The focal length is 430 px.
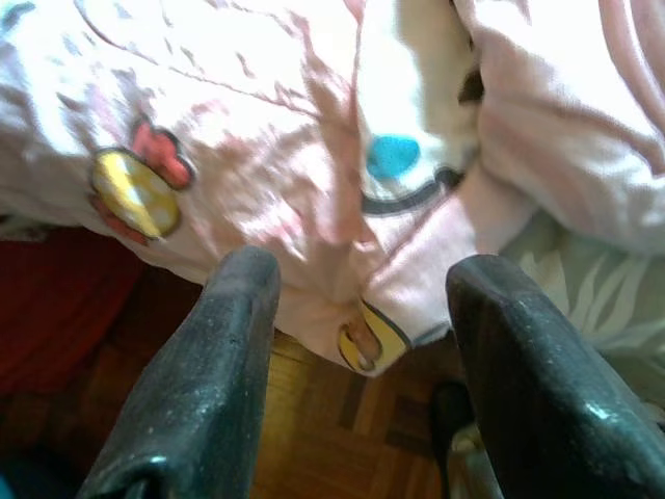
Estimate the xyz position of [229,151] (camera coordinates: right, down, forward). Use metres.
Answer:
(-0.066, -0.063, 0.268)

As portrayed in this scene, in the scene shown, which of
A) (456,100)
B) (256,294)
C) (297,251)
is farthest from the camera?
(297,251)

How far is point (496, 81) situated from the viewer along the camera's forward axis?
0.185 metres

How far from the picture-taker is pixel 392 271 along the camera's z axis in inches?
8.61

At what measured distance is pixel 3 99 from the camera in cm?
29.5

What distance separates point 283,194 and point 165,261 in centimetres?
13.6

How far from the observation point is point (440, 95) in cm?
21.3

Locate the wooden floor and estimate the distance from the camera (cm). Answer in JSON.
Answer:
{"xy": [343, 417], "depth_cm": 65.0}

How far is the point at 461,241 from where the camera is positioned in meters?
0.219

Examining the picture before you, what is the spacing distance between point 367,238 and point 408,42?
0.109 metres

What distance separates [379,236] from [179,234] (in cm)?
16.6

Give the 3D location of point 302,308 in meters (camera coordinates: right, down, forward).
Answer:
(-0.021, 0.043, 0.302)

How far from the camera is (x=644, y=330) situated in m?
0.255

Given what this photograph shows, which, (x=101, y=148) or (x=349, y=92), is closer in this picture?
(x=349, y=92)

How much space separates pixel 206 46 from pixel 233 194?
10.0 cm

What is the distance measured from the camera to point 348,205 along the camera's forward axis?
245 millimetres

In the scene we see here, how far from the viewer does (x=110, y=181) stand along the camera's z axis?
296 millimetres

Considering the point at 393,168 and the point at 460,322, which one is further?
the point at 393,168
